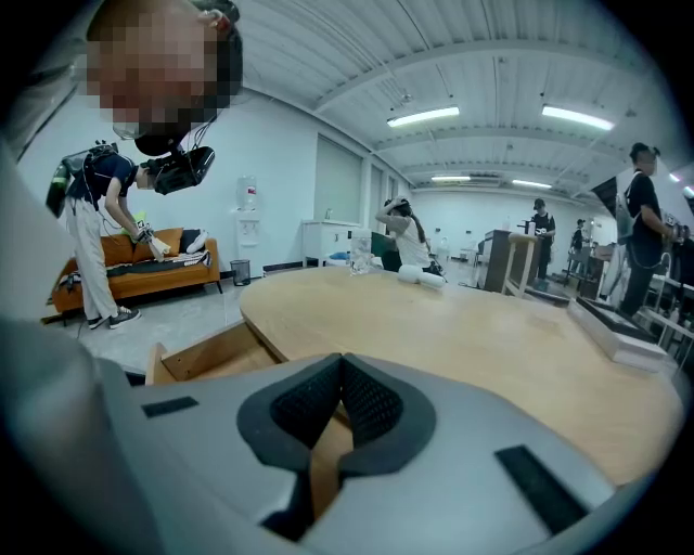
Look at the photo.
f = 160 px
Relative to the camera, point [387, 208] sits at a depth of 5 ft.
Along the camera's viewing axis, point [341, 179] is 11 ft out.
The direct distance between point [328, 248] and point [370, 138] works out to 10 ft.
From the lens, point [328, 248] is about 8 ft away.
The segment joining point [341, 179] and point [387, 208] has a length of 8 ft.
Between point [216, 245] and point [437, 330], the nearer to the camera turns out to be point [437, 330].
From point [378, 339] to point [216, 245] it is 5 ft.
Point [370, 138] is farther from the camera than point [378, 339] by 10 ft.
